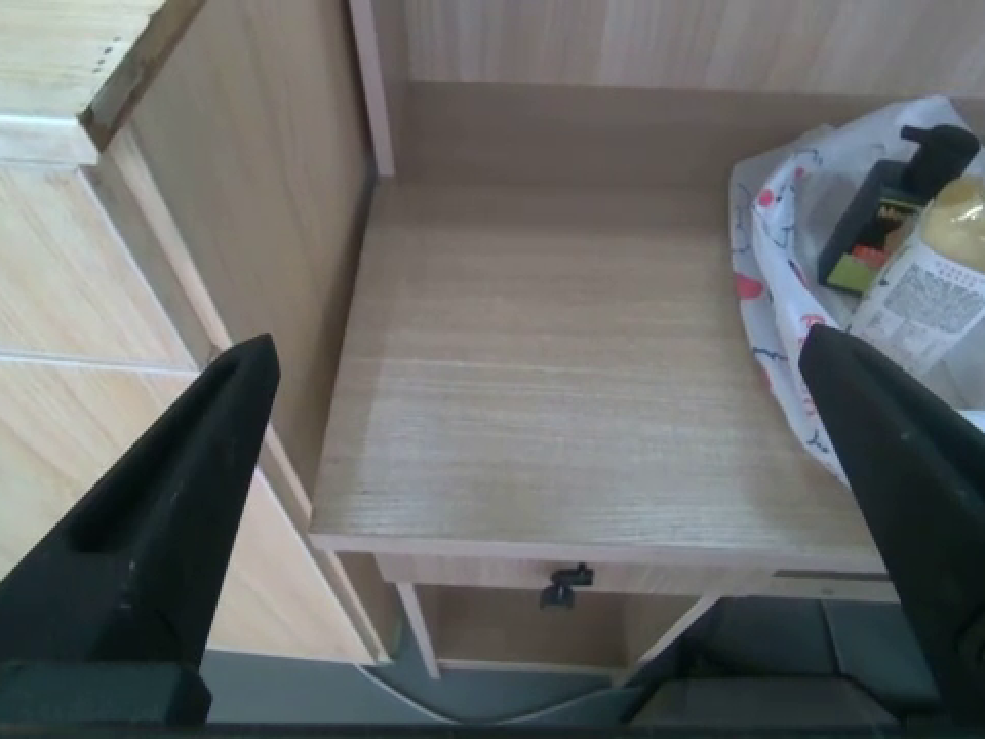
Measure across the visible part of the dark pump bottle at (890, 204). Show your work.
Actual size ~ 12.8 cm
Opposite edges: (827, 286), (951, 126)
Size in pixels = sqrt((951 - 827)**2 + (286 - 126)**2) = 202 px
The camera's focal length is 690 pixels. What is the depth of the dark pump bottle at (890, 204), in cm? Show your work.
Depth = focal length * actual size / size in pixels = 690 * 12.8 / 202 = 43.7 cm
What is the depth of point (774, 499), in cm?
42.1
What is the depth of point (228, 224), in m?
0.335
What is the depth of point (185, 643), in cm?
9.2
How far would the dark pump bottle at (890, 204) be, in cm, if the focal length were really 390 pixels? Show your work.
Depth = focal length * actual size / size in pixels = 390 * 12.8 / 202 = 24.7 cm
